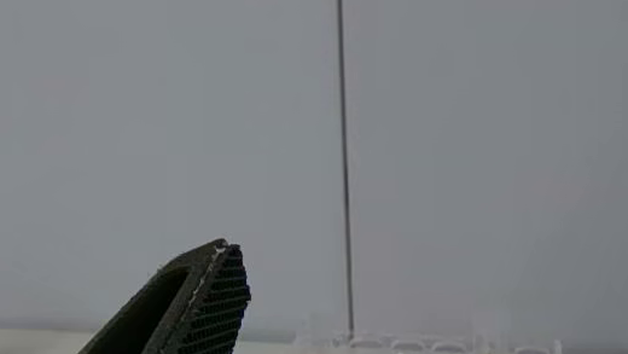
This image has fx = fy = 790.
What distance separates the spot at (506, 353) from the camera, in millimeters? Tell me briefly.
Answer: Seen from the camera, the spot at (506, 353) lies at a depth of 786 millimeters.
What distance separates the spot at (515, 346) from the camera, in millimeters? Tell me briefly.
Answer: Seen from the camera, the spot at (515, 346) lies at a depth of 794 millimeters.
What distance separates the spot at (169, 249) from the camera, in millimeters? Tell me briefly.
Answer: Seen from the camera, the spot at (169, 249) lies at a depth of 845 millimeters.
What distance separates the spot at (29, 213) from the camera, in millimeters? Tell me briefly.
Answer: Seen from the camera, the spot at (29, 213) lies at a depth of 869 millimeters.
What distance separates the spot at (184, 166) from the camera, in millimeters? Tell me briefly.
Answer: Seen from the camera, the spot at (184, 166) lies at a depth of 812 millimeters.
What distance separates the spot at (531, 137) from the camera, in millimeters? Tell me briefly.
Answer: Seen from the camera, the spot at (531, 137) lies at a depth of 727 millimeters.
